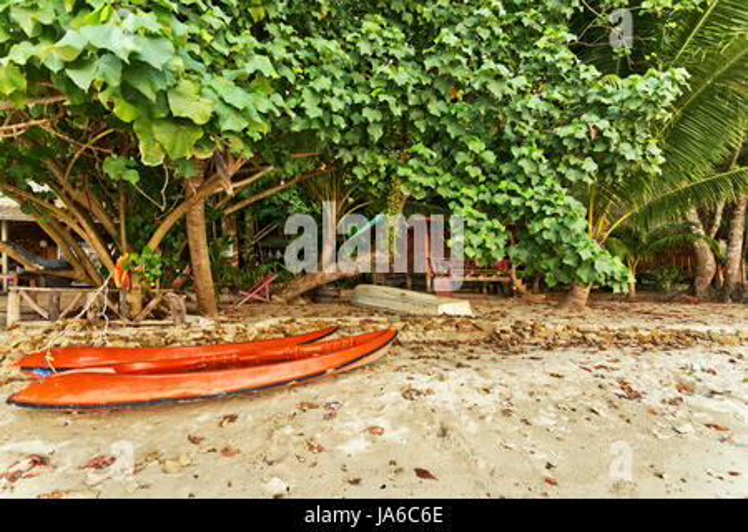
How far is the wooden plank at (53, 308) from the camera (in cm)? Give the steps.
Opposite edges: (54, 291), (53, 321)
True size ≈ 38.5 cm
Size in pixels = √((54 − 53)² + (321 − 291)²) = 30 px
Focal length ≈ 380 px
Distance from the camera = focal length × true size ÷ size in pixels = 380 × 38.5 ÷ 30 = 487.7 cm
